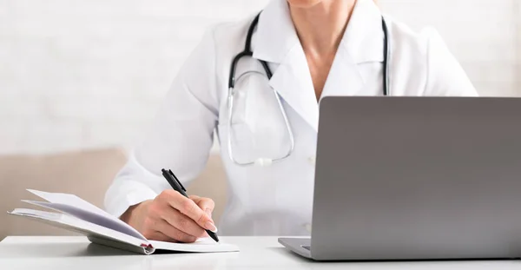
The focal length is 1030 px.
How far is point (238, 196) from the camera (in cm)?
190.7
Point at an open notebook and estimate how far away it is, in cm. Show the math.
Pixel: (106, 226)
Opposite edges: (9, 212), (238, 250)
Apparent size = sqrt((238 - 9)^2 + (250 - 212)^2) = 232 px
Real size ≈ 29.0 cm
Depth = focal length * real size / apparent size = 1030 * 29.0 / 232 = 128.8 cm
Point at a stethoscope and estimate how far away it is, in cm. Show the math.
Pixel: (277, 96)
Opposite edges: (228, 117), (386, 37)
Apparent size = sqrt((386 - 228)^2 + (117 - 37)^2) = 177 px
Real size ≈ 32.5 cm
Depth = focal length * real size / apparent size = 1030 * 32.5 / 177 = 189.1 cm
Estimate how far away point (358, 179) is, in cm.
114.6
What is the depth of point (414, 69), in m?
1.903
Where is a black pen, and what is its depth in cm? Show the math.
Pixel: (182, 191)
Opposite edges: (163, 168), (218, 241)
Apparent size = sqrt((218 - 163)^2 + (241 - 168)^2) = 91 px
Real size ≈ 12.9 cm
Depth = focal length * real size / apparent size = 1030 * 12.9 / 91 = 146.0 cm
